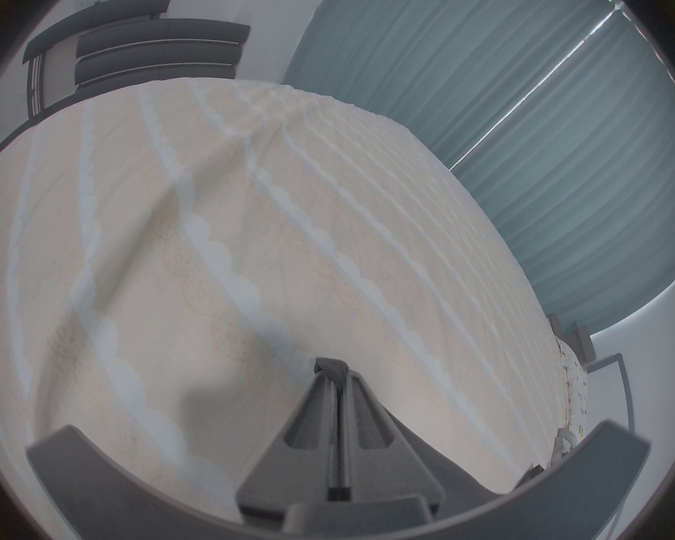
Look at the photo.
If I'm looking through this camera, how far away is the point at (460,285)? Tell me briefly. The point at (460,285) is at a depth of 9.4 inches.
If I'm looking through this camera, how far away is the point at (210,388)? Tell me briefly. The point at (210,388) is at a depth of 2.8 inches.
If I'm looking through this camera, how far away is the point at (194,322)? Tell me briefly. The point at (194,322) is at a depth of 3.2 inches.
